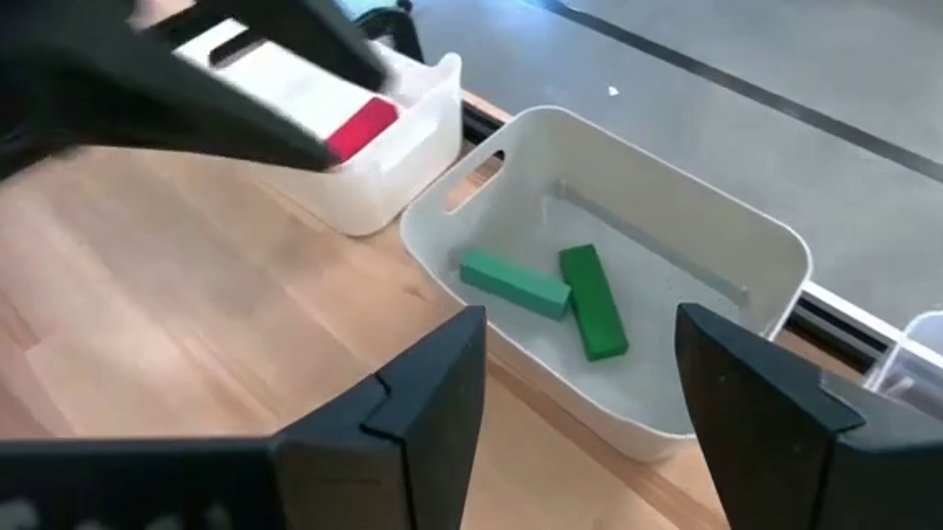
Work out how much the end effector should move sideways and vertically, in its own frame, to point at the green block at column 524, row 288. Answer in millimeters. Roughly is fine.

left 20 mm; down 93 mm

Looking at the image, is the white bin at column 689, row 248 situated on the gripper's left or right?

right

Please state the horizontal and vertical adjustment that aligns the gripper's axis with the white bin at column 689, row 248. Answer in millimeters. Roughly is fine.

right 88 mm; down 77 mm

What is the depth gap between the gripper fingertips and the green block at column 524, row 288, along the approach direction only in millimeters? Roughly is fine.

roughly 205 mm

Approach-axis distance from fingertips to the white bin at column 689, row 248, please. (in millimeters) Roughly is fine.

roughly 230 mm

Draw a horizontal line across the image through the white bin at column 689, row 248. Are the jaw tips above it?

no

